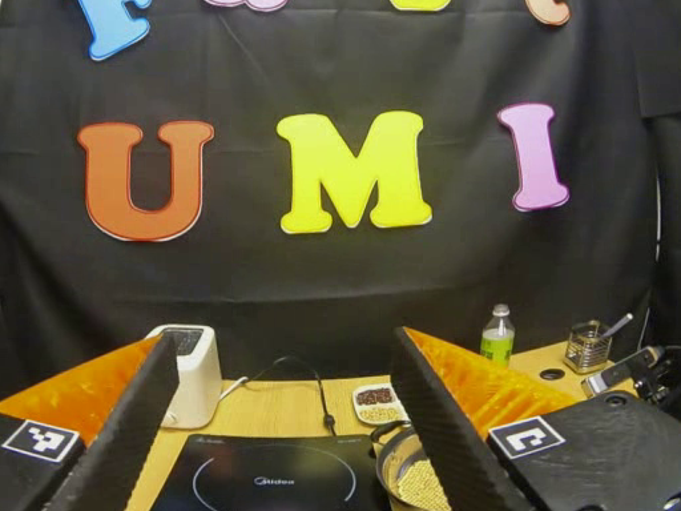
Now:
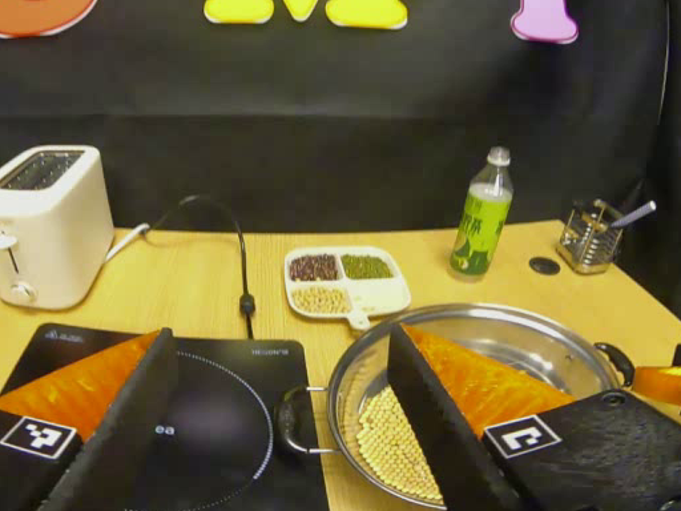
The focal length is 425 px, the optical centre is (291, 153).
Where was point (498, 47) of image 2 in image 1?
[504, 221]
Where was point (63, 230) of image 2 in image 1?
[197, 382]
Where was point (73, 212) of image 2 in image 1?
[202, 371]
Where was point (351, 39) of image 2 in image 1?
[391, 234]
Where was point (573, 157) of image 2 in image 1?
[580, 290]
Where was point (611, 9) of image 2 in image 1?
[599, 161]
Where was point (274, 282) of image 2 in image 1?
[346, 407]
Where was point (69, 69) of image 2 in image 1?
[179, 267]
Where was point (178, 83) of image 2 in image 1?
[265, 276]
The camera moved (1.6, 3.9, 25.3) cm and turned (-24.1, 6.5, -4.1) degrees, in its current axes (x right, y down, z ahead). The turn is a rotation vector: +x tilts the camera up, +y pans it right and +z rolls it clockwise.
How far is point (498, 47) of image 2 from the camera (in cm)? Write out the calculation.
Match in image 1: (504, 221)
Lens distortion: too large to triangulate
Depth ≈ 70.7 cm
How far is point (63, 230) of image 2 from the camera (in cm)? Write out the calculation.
Match in image 1: (197, 382)
Lens distortion: too large to triangulate
Depth ≈ 40.9 cm
